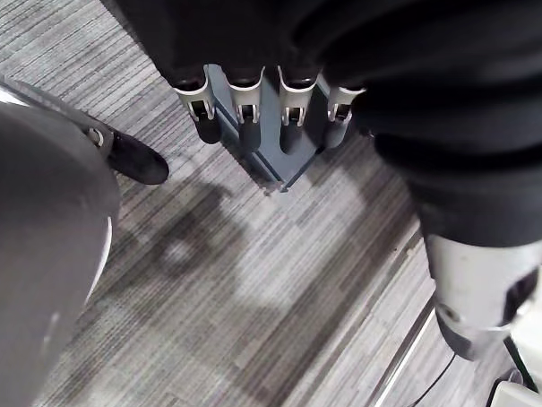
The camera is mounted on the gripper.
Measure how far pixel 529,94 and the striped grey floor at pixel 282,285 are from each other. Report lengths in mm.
Around 642 mm.
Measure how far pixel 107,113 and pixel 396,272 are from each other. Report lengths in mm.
Around 804 mm.
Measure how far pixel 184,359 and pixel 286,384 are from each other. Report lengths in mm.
Around 263 mm.
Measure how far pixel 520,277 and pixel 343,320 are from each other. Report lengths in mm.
Around 713 mm.
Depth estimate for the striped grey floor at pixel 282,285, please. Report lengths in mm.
Maybe 652 mm.
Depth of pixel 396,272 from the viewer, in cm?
Estimated at 78.1 cm.
